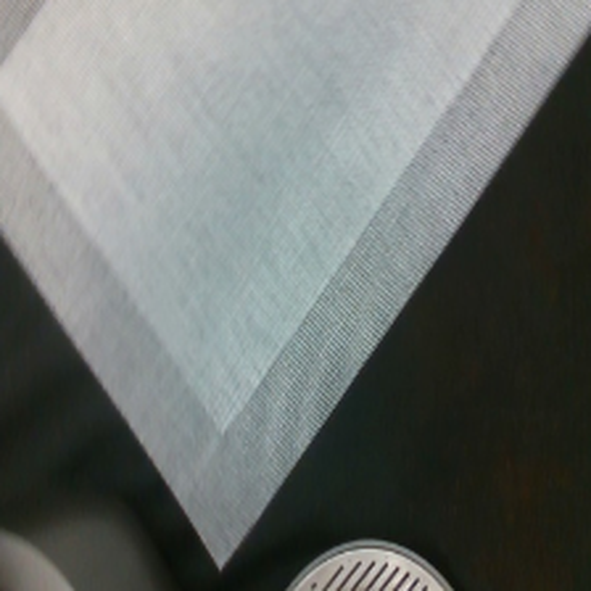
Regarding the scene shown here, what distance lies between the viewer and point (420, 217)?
433mm

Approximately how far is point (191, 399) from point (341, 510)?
0.363 ft

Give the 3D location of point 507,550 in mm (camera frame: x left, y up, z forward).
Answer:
(-132, -110, 425)

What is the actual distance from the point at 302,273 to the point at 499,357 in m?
0.14

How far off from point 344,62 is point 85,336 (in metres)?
0.21

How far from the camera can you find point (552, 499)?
0.43 m

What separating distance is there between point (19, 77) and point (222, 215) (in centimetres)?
15.0

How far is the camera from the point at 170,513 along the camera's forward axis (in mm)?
426

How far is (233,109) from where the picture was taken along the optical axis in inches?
17.20

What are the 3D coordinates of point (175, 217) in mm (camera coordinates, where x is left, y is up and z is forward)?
(87, 35, 435)

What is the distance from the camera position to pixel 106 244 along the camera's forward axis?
435 mm

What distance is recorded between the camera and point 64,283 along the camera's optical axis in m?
0.43

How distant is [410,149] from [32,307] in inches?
10.26

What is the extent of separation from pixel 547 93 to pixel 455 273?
0.10 m

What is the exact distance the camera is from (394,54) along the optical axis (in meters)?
0.44

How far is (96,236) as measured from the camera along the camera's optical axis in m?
0.44

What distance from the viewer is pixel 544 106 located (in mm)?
434

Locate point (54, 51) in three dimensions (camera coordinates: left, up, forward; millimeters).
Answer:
(169, 110, 441)
